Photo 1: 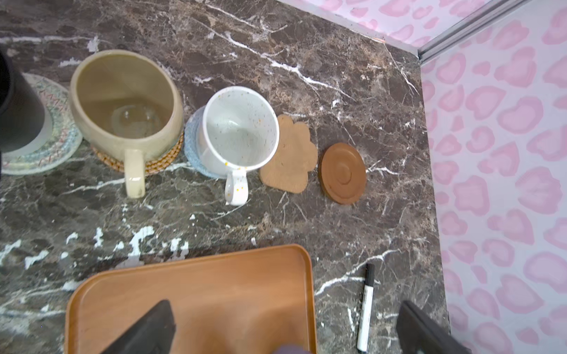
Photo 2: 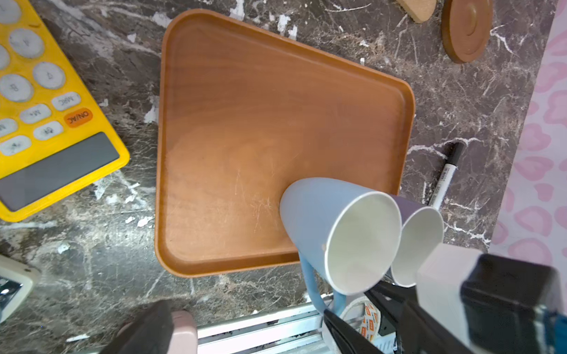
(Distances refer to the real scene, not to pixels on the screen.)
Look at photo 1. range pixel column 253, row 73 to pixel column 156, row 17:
15.3 cm
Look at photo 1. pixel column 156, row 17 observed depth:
33.7 cm
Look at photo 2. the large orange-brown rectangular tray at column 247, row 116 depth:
23.1 cm
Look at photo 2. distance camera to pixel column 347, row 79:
27.6 cm
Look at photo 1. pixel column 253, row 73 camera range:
39.6 cm
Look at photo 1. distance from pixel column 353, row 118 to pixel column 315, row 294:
32.7 cm
